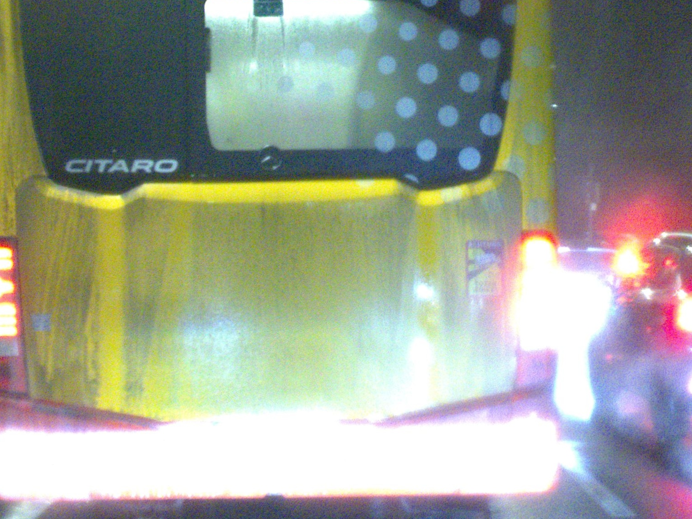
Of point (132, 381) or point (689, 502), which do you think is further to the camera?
point (689, 502)

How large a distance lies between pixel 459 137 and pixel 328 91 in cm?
58

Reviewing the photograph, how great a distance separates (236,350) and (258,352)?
0.30ft

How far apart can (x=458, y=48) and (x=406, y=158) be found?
0.52 m

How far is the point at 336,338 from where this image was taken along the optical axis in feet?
21.4

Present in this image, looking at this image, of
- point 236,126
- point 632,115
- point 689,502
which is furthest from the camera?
point 632,115

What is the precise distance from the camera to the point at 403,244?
21.4 ft

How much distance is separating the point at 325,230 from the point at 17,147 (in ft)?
4.35

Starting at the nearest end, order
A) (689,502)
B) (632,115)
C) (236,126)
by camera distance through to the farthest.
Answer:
(236,126) → (689,502) → (632,115)

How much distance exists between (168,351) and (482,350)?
1313 millimetres

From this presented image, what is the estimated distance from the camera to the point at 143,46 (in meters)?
6.53

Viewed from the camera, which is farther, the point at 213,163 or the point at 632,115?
the point at 632,115

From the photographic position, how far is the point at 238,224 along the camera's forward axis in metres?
6.52

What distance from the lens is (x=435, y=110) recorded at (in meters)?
6.55

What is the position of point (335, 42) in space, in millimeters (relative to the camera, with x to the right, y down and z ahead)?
(-43, -898, 6501)

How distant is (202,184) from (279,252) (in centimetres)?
43

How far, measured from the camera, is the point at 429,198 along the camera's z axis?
261 inches

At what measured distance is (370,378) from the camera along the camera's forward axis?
21.4 feet

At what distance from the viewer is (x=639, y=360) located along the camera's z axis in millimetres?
10556

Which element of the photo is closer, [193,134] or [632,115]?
[193,134]

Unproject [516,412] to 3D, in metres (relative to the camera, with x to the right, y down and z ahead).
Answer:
(0.71, 0.64, 6.56)

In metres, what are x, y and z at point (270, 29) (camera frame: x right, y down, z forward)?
(-0.31, -0.96, 6.56)

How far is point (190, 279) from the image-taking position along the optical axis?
653 centimetres
